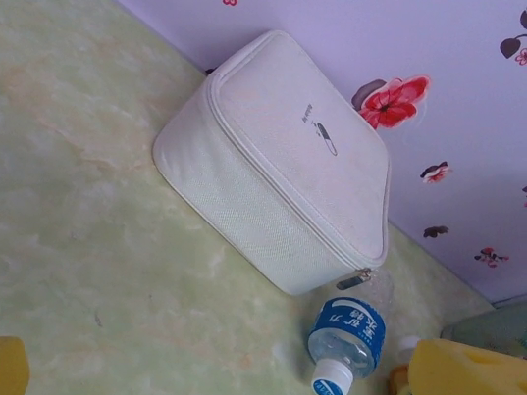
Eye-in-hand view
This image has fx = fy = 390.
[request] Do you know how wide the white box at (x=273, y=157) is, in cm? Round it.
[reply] 21
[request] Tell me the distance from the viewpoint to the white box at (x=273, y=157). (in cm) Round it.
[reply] 32
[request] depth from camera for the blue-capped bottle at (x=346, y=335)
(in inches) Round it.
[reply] 13
